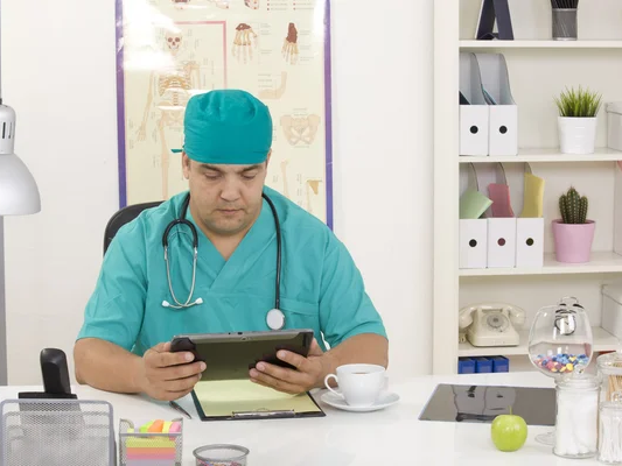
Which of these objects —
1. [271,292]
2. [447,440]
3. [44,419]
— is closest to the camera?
[44,419]

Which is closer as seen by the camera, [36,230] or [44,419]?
[44,419]

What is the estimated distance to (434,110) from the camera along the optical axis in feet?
17.6

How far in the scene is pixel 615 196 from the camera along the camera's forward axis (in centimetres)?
562

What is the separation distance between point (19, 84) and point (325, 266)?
1862 mm

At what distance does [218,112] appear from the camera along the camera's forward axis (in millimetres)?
3450

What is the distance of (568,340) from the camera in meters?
2.89

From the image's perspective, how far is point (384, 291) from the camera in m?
5.46

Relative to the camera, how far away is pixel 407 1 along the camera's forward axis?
17.4 feet

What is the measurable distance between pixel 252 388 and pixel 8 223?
6.97ft

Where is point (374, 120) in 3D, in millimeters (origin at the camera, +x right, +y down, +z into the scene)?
(214, -383, 5359)

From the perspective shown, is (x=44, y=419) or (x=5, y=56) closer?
(x=44, y=419)

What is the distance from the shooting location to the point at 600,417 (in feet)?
8.80

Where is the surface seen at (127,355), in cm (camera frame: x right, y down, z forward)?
(-38, 26, 330)

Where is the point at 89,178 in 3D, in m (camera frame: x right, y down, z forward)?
(-0.74, -0.18, 5.25)

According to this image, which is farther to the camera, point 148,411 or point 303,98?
point 303,98

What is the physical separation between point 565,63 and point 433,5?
1.77ft

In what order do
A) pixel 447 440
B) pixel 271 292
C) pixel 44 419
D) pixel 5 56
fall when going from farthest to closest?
pixel 5 56, pixel 271 292, pixel 447 440, pixel 44 419

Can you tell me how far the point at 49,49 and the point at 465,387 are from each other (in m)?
2.34

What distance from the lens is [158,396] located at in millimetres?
3095

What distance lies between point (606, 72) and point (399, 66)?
2.52 ft

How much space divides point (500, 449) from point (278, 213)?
113 centimetres

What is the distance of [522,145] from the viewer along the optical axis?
18.1ft
